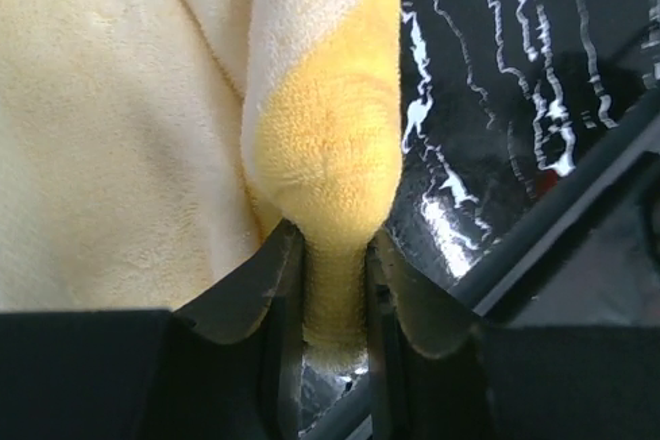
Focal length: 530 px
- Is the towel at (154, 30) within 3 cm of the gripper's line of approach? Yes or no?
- No.
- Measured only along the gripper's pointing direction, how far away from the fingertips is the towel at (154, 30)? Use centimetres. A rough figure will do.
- About 4 cm, forward only.
